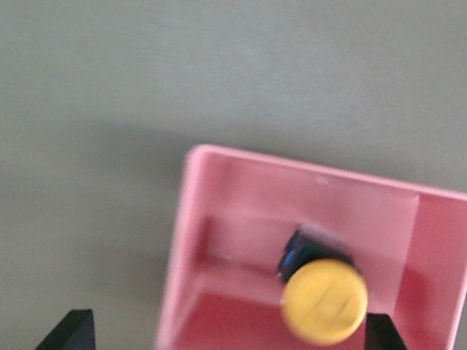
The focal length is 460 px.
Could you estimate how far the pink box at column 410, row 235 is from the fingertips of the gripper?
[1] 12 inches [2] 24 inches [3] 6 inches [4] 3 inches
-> 3
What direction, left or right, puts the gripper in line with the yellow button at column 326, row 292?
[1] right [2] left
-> 1
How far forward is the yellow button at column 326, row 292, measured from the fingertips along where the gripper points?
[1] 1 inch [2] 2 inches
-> 2
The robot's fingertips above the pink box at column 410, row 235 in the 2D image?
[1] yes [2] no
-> 2
